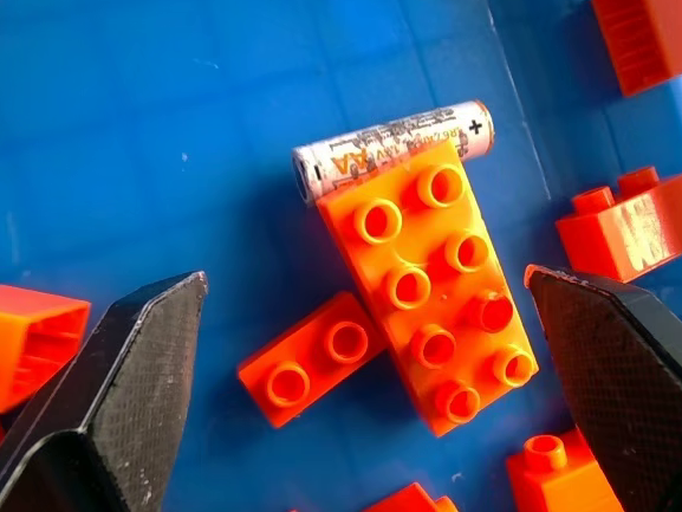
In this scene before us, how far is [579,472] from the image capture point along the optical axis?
4.61 inches

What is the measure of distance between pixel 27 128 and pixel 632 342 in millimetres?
127

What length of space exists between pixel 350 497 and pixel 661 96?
0.467 feet

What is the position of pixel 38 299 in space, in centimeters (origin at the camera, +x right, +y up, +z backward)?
(-6.4, -0.9, -9.6)

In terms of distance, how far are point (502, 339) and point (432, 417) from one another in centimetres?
2.5

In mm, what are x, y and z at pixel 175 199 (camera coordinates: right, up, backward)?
(-40, 14, -111)

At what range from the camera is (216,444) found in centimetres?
11.2

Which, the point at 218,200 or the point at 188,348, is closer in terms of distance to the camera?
the point at 188,348

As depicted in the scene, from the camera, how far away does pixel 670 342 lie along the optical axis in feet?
0.217

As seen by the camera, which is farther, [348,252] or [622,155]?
[622,155]

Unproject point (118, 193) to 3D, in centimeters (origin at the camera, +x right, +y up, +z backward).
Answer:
(-5.3, 1.5, -10.8)

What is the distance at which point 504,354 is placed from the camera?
110 mm

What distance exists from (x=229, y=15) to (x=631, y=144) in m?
0.120

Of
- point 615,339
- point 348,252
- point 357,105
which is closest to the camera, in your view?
point 615,339

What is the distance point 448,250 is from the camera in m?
0.104

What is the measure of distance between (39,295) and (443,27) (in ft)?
0.406

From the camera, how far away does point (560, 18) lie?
13.7 cm

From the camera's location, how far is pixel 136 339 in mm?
67

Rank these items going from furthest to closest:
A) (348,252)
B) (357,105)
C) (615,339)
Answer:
1. (357,105)
2. (348,252)
3. (615,339)

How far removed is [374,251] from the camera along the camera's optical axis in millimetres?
102

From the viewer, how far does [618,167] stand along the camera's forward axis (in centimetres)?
13.9

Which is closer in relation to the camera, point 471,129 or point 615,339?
point 615,339
